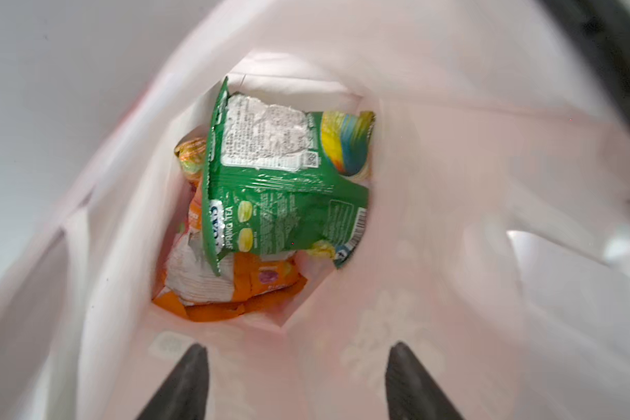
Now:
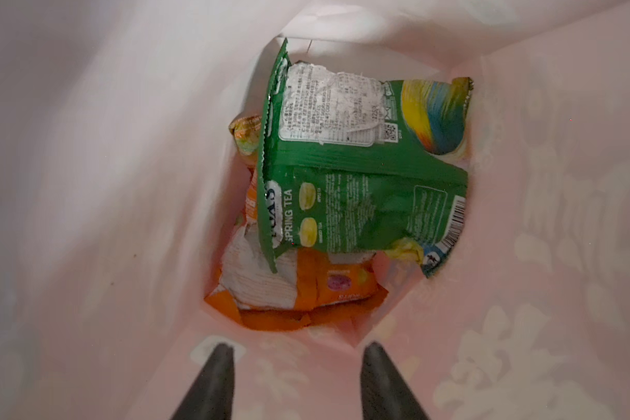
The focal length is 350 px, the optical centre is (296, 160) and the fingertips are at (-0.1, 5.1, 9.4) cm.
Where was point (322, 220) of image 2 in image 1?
[257, 229]
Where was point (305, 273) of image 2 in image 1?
[240, 271]
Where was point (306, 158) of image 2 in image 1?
[245, 180]
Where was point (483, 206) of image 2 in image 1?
[378, 215]
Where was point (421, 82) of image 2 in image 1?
[336, 113]
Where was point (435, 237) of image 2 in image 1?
[344, 239]
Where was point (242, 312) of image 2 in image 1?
[187, 308]
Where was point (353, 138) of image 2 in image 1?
[283, 164]
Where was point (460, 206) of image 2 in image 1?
[362, 215]
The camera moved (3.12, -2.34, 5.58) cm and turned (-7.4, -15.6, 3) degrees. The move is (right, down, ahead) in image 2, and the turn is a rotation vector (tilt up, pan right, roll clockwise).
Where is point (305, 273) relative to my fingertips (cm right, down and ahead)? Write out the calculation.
In image 1: (240, 271)
Lens distortion: small
Corrected for the turn = (240, 271) rotated by (7.4, 15.6, -3) degrees = (341, 223)
Shift in y = 223 - 273 = -50 px
Pixels from centre = 223 - 160 = 63 px
Depth = (focal length * move down - pixels from centre * move ahead) / shift = (350 * (-2.34) - 63 * 5.58) / (-50) = (-819 - 351.54) / (-50) = -1170.54 / (-50) = 23.4 cm
Right of the camera ≈ 0.6 cm
Down from the camera ≈ 7.1 cm
From the fingertips = (right, down, depth) - fingertips = (0.6, 7.1, 23.4) - (-0.1, 5.1, 9.4) = (0.7, 2.0, 14.0) cm
Between the fingers? no
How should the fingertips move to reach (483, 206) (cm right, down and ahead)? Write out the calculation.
In image 1: (378, 215)
Lens distortion: small
Corrected for the turn = (378, 215) rotated by (7.4, 15.6, -3) degrees = (489, 165)
Shift in y = 165 - 206 = -41 px
Pixels from centre = 165 - 160 = 5 px
Depth = (focal length * move down - pixels from centre * move ahead) / shift = (350 * (-2.34) - 5 * 5.58) / (-41) = (-819 - 27.9) / (-41) = -846.9 / (-41) = 20.7 cm
Right of the camera ≈ 11.1 cm
Down from the camera ≈ 2.5 cm
From the fingertips = (right, down, depth) - fingertips = (11.1, 2.5, 20.7) - (-0.1, 5.1, 9.4) = (11.2, -2.6, 11.3) cm
Between the fingers? no
